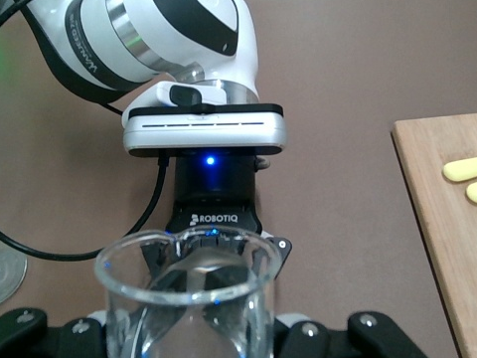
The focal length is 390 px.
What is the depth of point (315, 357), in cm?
9.9
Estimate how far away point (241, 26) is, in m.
0.32
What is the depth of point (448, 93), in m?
0.47
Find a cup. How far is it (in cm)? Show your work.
Location: (168, 328)
Opposite edges: (107, 308), (272, 308)
Size in the image = 272 − 107 = 165 px
Actual size ≈ 5.0 cm
Distance = focal length × actual size ÷ size in the image = 390 × 5.0 ÷ 165 = 11.8 cm
